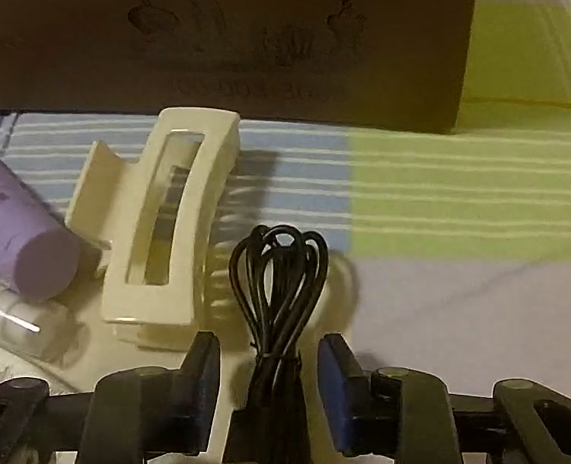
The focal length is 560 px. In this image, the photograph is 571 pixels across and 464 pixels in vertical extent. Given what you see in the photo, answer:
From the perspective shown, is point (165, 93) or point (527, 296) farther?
point (165, 93)

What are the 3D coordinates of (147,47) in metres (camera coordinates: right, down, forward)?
(-0.053, -0.071, 0.207)

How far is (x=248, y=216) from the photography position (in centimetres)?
21.3

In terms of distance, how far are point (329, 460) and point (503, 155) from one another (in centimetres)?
13.4

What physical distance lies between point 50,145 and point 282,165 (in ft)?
0.36

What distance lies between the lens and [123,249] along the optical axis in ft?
0.59

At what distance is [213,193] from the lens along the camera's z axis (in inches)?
7.61

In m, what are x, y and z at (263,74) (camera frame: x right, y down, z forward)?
(-0.008, -0.060, 0.210)

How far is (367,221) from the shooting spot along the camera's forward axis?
8.08 inches

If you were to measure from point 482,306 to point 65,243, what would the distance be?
14.5 centimetres

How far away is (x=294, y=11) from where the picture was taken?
0.18 meters

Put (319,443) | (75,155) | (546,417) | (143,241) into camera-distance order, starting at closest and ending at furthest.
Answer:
(546,417) → (319,443) → (143,241) → (75,155)

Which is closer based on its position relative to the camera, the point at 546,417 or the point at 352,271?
the point at 546,417

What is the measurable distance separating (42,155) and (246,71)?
105 millimetres

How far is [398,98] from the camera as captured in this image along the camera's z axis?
209mm

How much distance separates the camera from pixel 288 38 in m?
0.19

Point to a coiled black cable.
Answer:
(280, 293)

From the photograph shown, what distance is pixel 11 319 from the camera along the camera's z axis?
18.3 cm
